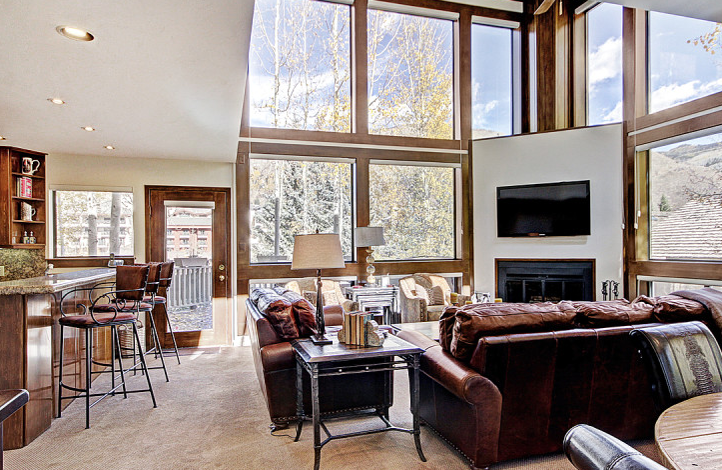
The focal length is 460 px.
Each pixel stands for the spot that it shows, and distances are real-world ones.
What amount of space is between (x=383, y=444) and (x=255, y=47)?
5.69 metres

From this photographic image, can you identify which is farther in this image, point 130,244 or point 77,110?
point 130,244

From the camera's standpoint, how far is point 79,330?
3.93 m

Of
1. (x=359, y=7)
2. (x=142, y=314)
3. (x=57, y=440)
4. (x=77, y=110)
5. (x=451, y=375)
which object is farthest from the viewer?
(x=359, y=7)

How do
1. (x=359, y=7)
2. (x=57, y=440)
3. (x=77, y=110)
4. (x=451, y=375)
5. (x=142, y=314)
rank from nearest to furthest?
(x=451, y=375)
(x=57, y=440)
(x=77, y=110)
(x=142, y=314)
(x=359, y=7)

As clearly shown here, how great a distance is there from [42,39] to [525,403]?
10.4ft

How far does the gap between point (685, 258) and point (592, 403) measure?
3486 mm

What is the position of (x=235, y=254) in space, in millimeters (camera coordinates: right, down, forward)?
(-1664, 260, 6042)

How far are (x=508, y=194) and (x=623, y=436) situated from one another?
4.48 metres

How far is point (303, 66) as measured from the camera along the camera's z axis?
678 cm

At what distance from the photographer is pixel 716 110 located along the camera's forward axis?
4.75m

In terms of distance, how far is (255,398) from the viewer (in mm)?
3787

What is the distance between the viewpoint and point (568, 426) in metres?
2.57

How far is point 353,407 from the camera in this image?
3.24 meters

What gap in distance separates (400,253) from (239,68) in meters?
4.55

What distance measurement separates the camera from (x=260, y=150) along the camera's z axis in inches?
249

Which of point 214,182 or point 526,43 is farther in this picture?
point 526,43

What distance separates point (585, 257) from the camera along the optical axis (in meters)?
6.27

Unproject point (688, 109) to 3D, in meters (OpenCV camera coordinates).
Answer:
(3.70, -1.42, 5.14)

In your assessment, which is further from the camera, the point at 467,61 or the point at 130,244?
the point at 467,61

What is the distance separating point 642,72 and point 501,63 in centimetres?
236

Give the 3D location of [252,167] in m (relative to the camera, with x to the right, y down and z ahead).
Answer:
(-1.50, -0.93, 6.32)

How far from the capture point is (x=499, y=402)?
2.42 metres
